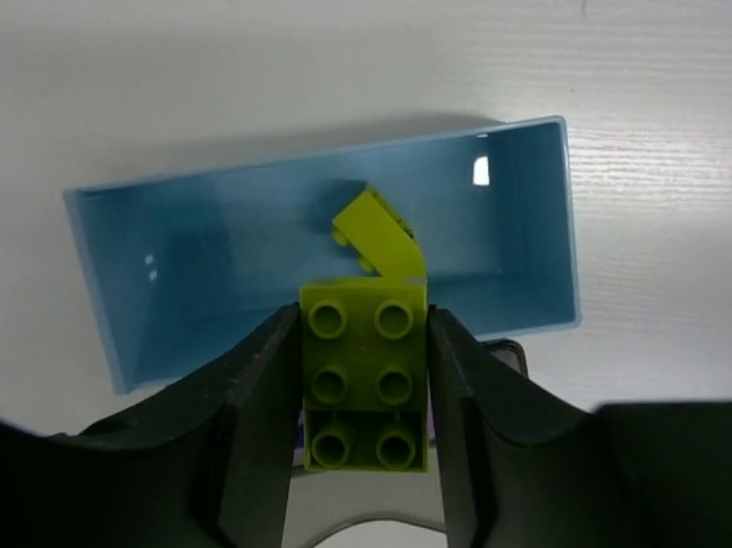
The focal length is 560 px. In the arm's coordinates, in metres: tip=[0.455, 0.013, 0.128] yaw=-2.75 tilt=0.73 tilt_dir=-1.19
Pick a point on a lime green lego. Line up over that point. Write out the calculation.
Lime green lego: pixel (371, 226)
Going straight down, the gripper lands at: (365, 317)
Offset right in the picture ≈ 0.000 m
Offset up in the picture ≈ 0.016 m
Picture right, in the arm's axes = (cos(yaw), sin(yaw)) = (cos(-2.75), sin(-2.75)) = (-0.924, -0.382)
Picture up, in the arm's axes = (-sin(yaw), cos(yaw)) = (0.382, -0.924)
Move = offset right × picture right + offset up × picture up = 0.000 × (-0.924, -0.382) + 0.016 × (0.382, -0.924) = (0.006, -0.015) m
New position = tip + move = (0.455, 0.013) + (0.006, -0.015) = (0.461, -0.002) m
Length of the move = √(0.006² + (-0.015)²) = 0.016 m
Lined up before moving (within 0.02 m)? 0.016 < 0.02, so yes
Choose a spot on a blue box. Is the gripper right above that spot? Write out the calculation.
Blue box: pixel (190, 257)
Going straight down, the gripper lands at: (365, 317)
Offset right in the picture ≈ -0.085 m
Offset up in the picture ≈ -0.001 m
Picture right, in the arm's axes = (cos(yaw), sin(yaw)) = (cos(-2.75), sin(-2.75)) = (-0.924, -0.382)
Picture up, in the arm's axes = (-sin(yaw), cos(yaw)) = (0.382, -0.924)
Move = offset right × picture right + offset up × picture up = -0.085 × (-0.924, -0.382) + (-0.001) × (0.382, -0.924) = (0.078, 0.033) m
New position = tip + move = (0.455, 0.013) + (0.078, 0.033) = (0.533, 0.046) m
Length of the move = √(0.078² + 0.033²) = 0.085 m
Lined up (within 0.02 m)? 0.085 ≥ 0.02, so no
